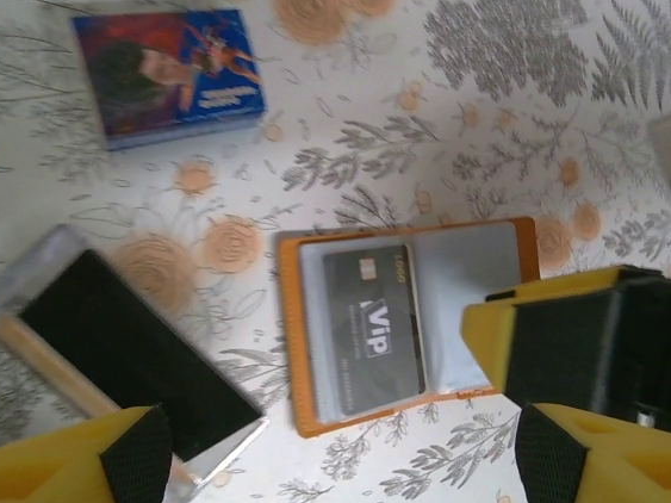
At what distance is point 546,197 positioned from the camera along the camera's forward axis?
1.068 ft

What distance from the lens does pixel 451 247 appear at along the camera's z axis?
27.2 centimetres

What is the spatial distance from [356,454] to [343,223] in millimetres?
129

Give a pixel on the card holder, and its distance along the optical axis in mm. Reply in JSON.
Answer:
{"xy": [294, 328], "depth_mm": 241}

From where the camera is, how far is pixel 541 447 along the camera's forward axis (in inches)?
3.25

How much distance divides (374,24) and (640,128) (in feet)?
0.797

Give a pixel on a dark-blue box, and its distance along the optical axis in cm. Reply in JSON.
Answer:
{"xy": [169, 76], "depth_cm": 20.2}

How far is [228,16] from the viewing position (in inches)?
8.47

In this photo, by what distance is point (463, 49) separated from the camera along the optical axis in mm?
304

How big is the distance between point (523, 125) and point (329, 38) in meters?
0.149

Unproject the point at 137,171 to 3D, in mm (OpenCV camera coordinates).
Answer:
(-94, -38, 221)

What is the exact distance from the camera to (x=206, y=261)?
0.759 ft

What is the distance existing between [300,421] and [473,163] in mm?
191

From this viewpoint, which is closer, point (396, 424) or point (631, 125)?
point (396, 424)

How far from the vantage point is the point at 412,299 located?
265 mm

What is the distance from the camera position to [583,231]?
13.32 inches

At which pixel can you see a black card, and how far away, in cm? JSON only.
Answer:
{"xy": [128, 340], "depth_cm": 16.0}

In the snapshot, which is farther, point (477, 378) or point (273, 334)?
point (477, 378)

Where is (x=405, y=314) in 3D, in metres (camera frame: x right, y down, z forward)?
(0.040, 0.035, 0.262)

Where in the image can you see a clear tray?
(44, 256)

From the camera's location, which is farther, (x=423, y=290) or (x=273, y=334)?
(x=423, y=290)
